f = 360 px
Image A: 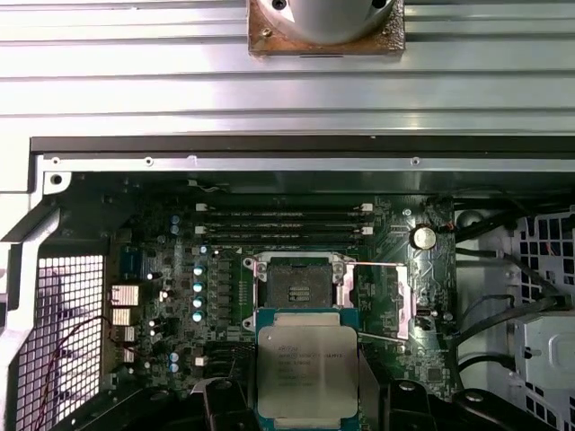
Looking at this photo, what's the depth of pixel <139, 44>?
36.5 centimetres

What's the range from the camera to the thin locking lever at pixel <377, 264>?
32.5 centimetres

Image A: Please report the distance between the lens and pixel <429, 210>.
32.8 centimetres

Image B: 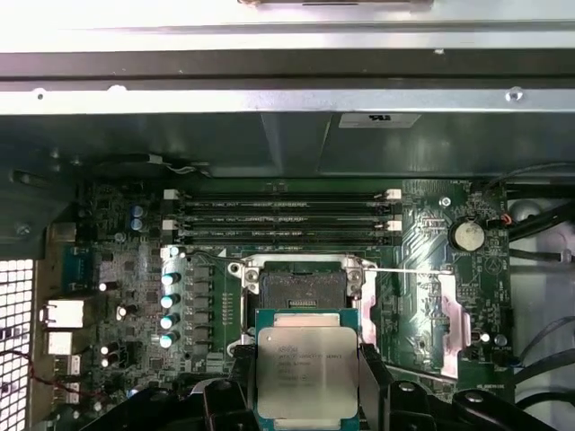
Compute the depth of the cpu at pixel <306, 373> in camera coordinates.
15.0 centimetres

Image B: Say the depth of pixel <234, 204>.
24.9 centimetres

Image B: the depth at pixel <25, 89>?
10.4 centimetres

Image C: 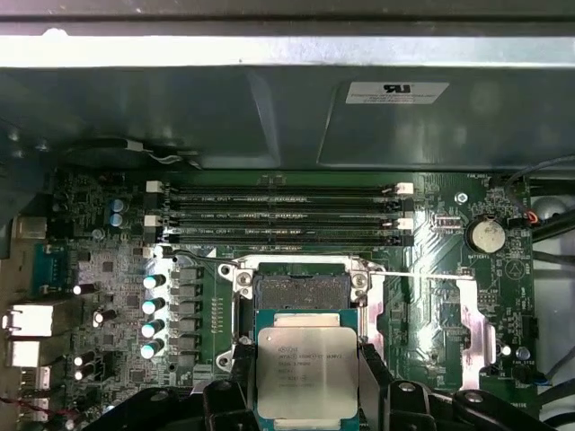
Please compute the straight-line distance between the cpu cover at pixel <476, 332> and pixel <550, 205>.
12.6 centimetres

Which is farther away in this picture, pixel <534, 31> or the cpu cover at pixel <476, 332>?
the cpu cover at pixel <476, 332>

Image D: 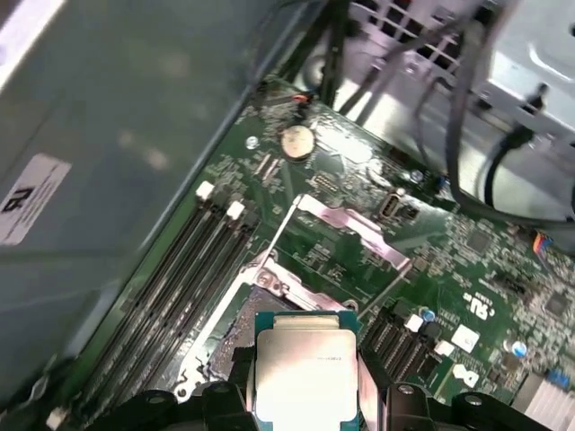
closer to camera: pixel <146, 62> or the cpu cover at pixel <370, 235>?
pixel <146, 62>

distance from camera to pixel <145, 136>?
14.3 centimetres

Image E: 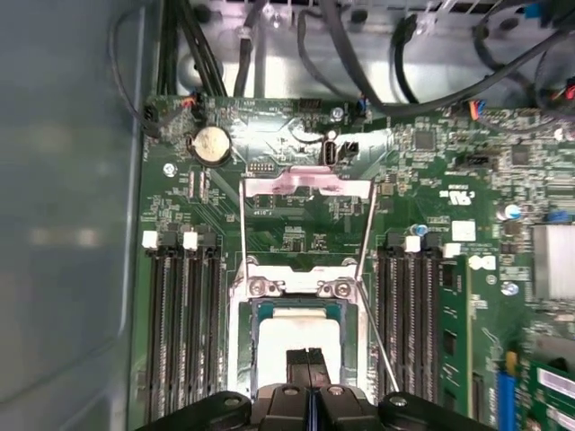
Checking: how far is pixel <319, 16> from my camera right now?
22.3 centimetres

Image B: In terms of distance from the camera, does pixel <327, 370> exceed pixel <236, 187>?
nope

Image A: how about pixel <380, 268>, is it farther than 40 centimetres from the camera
nope

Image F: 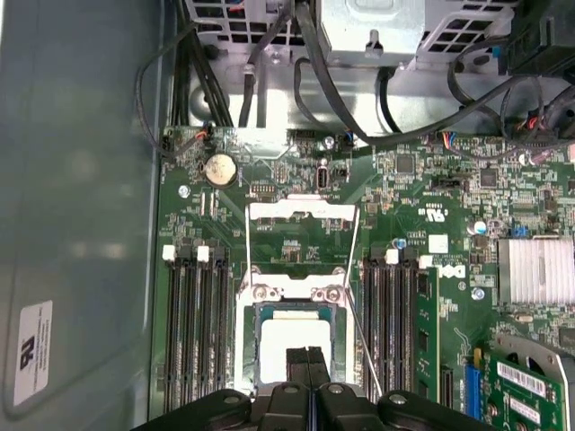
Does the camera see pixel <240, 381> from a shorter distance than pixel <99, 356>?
nope

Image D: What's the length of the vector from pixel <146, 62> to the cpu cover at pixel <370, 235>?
14.8 centimetres

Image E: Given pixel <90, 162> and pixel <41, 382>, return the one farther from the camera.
pixel <90, 162>

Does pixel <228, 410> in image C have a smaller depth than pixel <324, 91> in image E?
yep

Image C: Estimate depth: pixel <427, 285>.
21.8 centimetres

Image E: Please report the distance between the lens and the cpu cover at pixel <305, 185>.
15.1 centimetres

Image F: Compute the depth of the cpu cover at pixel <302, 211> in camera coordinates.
23.2 centimetres

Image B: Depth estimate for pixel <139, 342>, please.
24.5 centimetres

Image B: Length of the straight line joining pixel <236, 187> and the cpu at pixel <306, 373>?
14.0 centimetres

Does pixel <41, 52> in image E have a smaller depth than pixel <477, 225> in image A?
yep

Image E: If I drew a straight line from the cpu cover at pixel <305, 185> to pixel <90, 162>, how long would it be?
9.3 centimetres

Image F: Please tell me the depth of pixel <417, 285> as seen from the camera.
22.3 centimetres

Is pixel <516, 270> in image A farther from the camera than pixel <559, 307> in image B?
yep

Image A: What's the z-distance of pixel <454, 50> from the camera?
35.7 centimetres

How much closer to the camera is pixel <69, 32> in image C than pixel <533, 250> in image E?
12.7 centimetres

